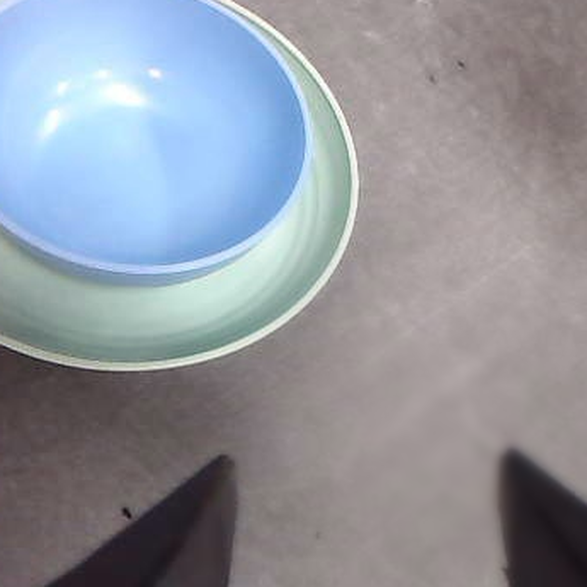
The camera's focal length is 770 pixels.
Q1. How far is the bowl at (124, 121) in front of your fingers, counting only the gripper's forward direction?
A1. 253 mm

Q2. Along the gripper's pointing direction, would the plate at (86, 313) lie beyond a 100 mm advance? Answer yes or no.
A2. Yes

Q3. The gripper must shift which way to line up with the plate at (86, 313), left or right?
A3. Left

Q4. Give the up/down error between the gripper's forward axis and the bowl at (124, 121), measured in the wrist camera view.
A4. Up 19 mm

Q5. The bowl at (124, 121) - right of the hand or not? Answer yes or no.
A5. No

